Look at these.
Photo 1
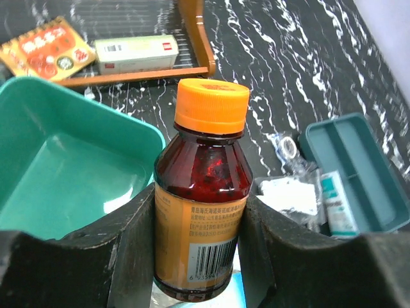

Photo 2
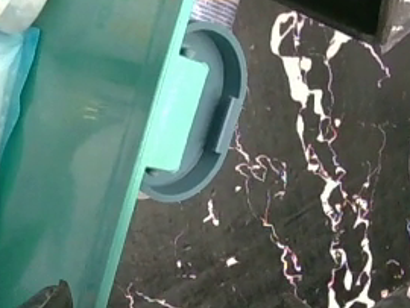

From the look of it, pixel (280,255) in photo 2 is 0.348 m from the camera.
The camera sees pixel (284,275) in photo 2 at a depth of 0.354 m.
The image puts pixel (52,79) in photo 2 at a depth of 0.190 m.
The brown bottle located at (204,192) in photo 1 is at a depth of 0.092 m.
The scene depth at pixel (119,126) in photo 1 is 0.275 m.
